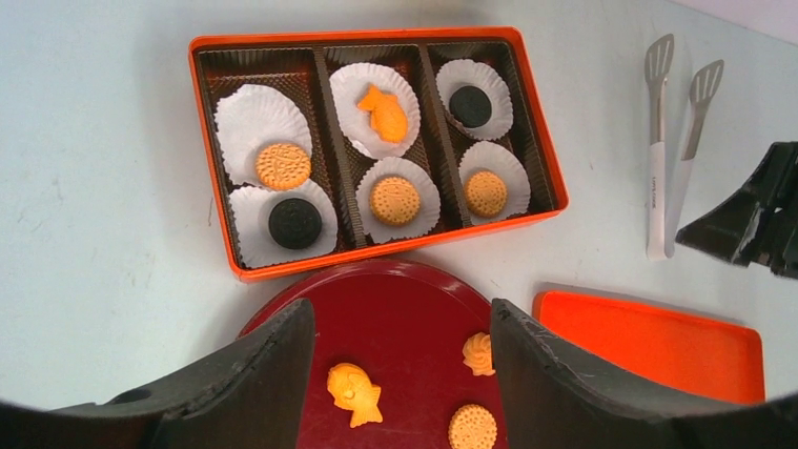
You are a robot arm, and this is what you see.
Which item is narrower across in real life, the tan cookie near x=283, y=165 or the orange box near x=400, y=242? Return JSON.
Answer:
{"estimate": "tan cookie"}
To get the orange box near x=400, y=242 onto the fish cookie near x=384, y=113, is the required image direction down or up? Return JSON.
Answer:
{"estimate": "up"}
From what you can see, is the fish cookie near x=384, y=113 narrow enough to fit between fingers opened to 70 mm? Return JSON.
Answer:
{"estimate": true}
